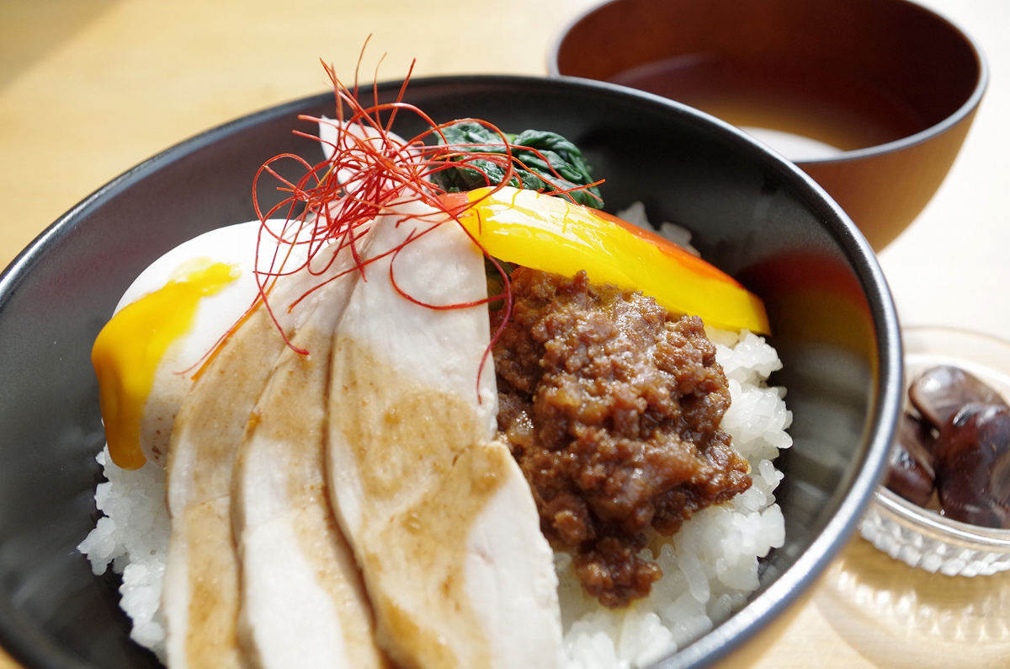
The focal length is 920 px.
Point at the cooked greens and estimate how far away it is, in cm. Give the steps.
Location: (527, 162)
Opposite edges: (438, 141), (592, 178)
Size in pixels = √((592 - 438)² + (178 - 141)²) = 158 px
Real size ≈ 3.2 cm
Distance = focal length × real size / size in pixels = 920 × 3.2 / 158 = 18.6 cm
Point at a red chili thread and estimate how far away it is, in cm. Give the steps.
Location: (373, 192)
Opposite edges: (257, 238), (536, 150)
Size in pixels = √((536 - 257)² + (238 - 150)²) = 293 px
Real size ≈ 5.6 cm
Distance = focal length × real size / size in pixels = 920 × 5.6 / 293 = 17.6 cm
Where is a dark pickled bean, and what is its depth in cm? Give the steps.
Location: (912, 462)
Opposite edges: (909, 414), (913, 503)
Size in pixels = √((913 - 909)² + (503 - 414)²) = 89 px
Real size ≈ 1.8 cm
Distance = focal length × real size / size in pixels = 920 × 1.8 / 89 = 18.6 cm
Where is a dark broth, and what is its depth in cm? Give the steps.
Location: (779, 99)
Opposite edges: (616, 75), (925, 126)
Size in pixels = √((925 - 616)² + (126 - 75)²) = 313 px
Real size ≈ 8.2 cm
Distance = focal length × real size / size in pixels = 920 × 8.2 / 313 = 24.1 cm
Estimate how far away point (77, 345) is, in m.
0.169
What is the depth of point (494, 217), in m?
0.159
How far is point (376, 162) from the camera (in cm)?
17.3
